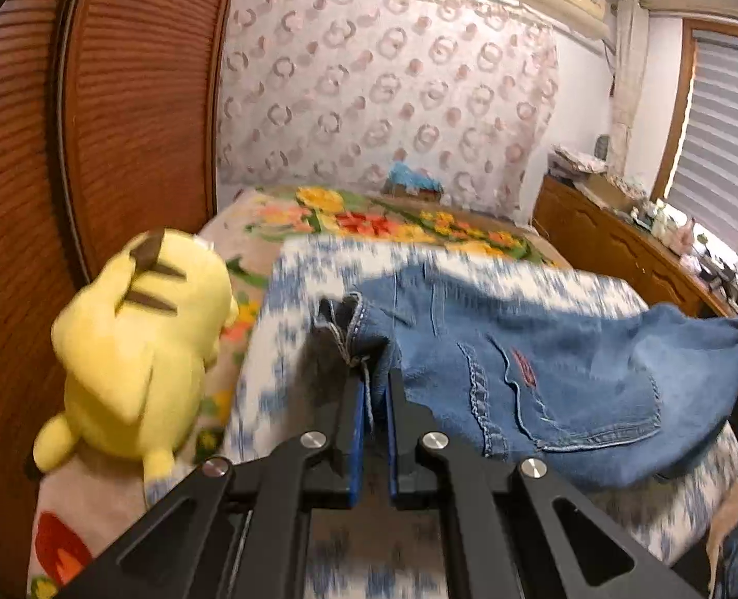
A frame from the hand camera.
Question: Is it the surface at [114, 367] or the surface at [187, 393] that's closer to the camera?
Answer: The surface at [114, 367]

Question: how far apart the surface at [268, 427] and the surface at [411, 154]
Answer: Approximately 2.078 metres

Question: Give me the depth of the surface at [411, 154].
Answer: Approximately 1.961 metres

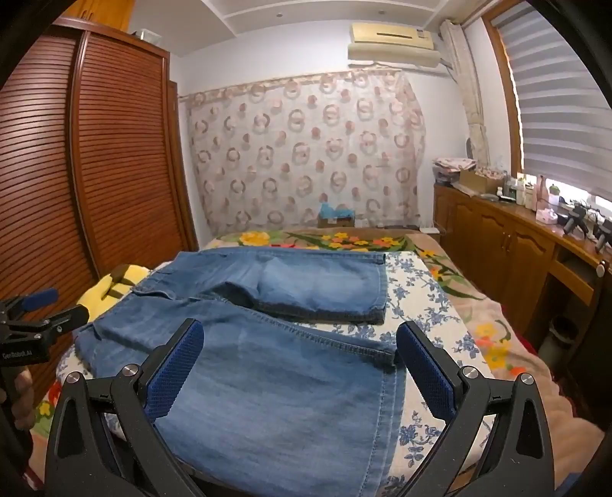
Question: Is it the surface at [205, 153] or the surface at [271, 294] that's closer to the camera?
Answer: The surface at [271, 294]

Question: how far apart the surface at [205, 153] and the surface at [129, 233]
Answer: Approximately 1.501 metres

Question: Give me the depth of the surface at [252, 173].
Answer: Approximately 2.171 metres

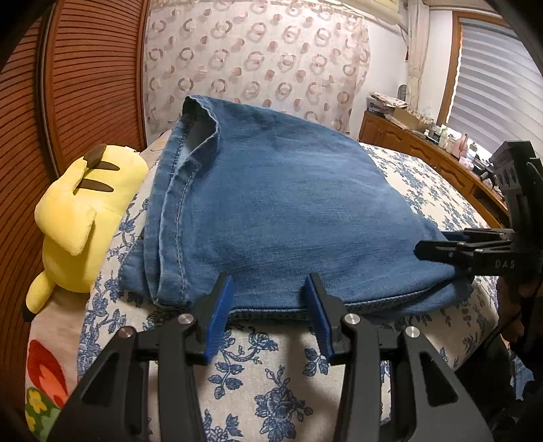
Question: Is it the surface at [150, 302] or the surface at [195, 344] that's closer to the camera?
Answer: The surface at [195, 344]

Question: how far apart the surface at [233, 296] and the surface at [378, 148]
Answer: Approximately 0.524 metres

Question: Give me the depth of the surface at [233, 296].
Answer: Approximately 0.115 metres

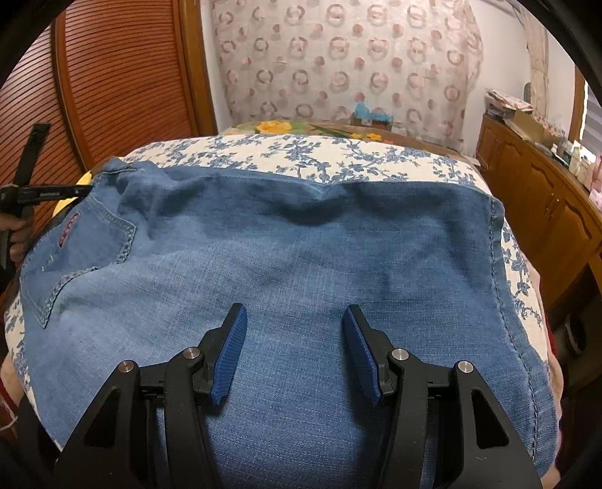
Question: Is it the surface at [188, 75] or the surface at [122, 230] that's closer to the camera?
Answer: The surface at [122, 230]

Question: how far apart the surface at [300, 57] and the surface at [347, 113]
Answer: Approximately 0.643 metres

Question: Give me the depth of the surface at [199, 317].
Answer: Approximately 0.117 metres

